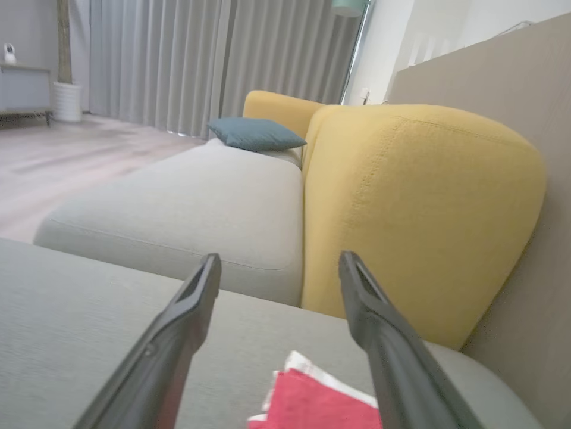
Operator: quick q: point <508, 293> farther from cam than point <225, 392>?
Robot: Yes.
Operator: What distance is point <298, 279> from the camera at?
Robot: Its depth is about 618 mm.
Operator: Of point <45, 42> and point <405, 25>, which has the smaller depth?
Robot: Closer: point <405, 25>
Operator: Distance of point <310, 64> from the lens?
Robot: Close to 3439 mm.
